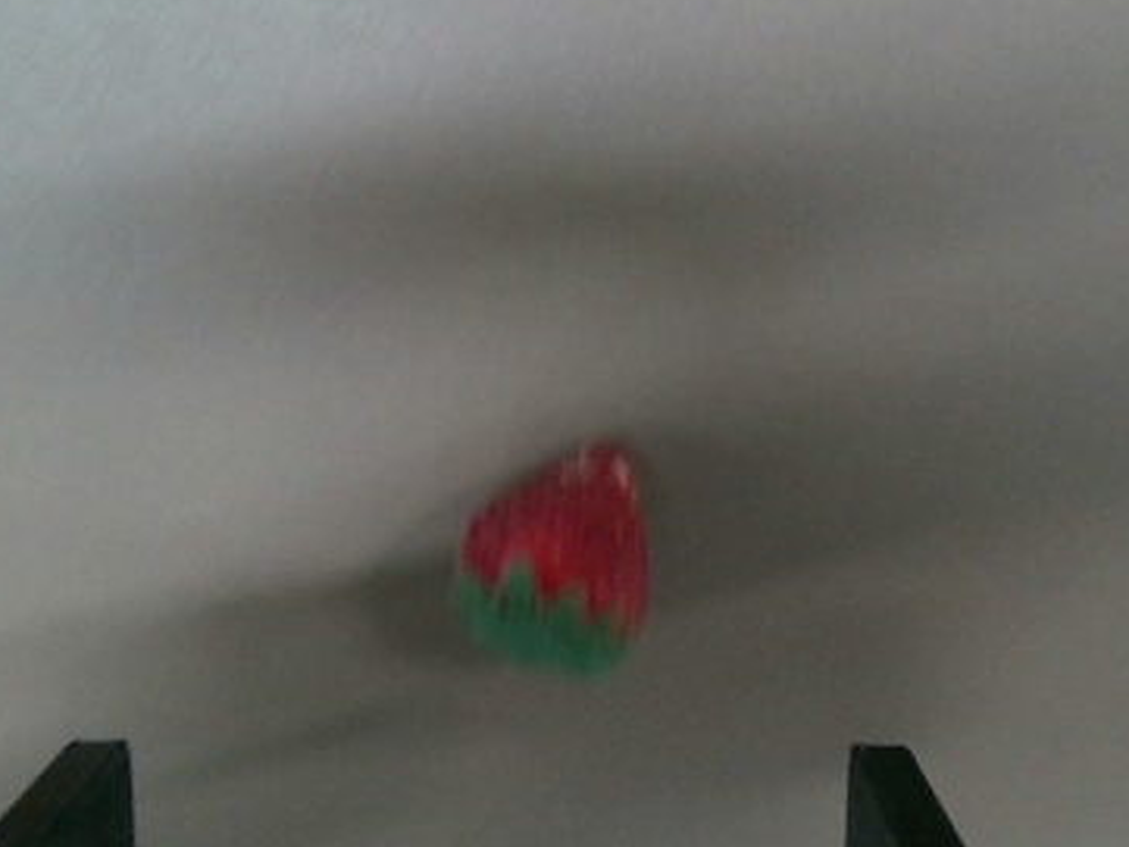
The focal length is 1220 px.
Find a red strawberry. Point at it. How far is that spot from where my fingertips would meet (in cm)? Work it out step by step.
Where the fingertips would meet: pixel (493, 771), depth: about 16.4 cm
Red strawberry: pixel (555, 557), depth: about 18.0 cm
Ahead = object depth - fingertip depth = 18.0 - 16.4 = 1.6 cm
Right of the fingertips: about 0.8 cm
Down from the fingertips: about -2.6 cm
Straight-line distance = sqrt(ahead^2 + right^2 + down^2) = sqrt(1.6^2 + 0.8^2 + (-2.6)^2) = 3.2 cm
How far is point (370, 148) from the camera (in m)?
0.190
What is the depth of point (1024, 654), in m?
0.222
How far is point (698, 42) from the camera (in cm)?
19.2
